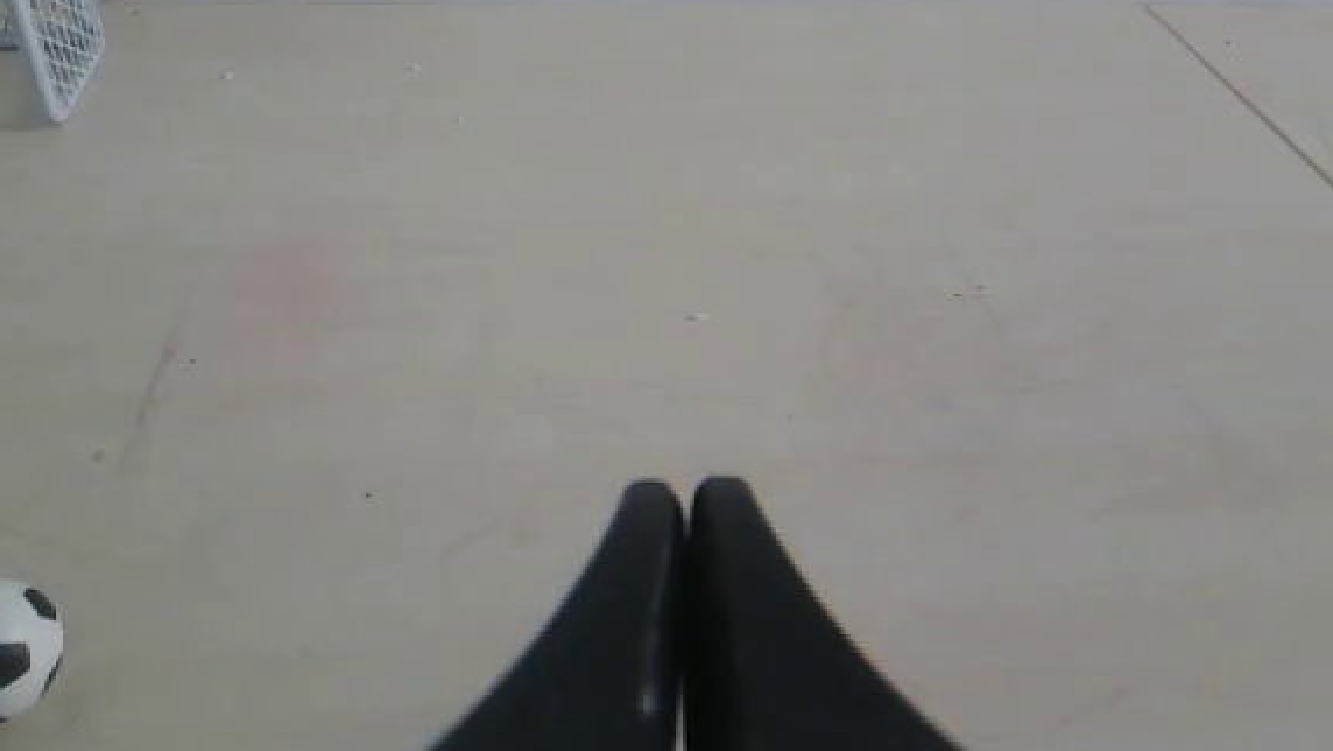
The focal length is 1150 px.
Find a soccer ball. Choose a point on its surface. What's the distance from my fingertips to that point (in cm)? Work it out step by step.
Where the fingertips would meet: at (693, 562), depth ≈ 12.0 cm
Soccer ball: at (10, 630), depth ≈ 28.0 cm
Ahead = object depth − fingertip depth = 28.0 − 12.0 = 16.0 cm
Right of the fingertips ≈ -16.6 cm
Down from the fingertips ≈ 5.8 cm
Total distance = √(ahead² + right² + down²) = √(16.0² + (-16.6)² + 5.8²) = 23.8 cm
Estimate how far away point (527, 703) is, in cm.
7.6
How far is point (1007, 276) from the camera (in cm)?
45.8
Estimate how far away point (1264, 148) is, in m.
0.55
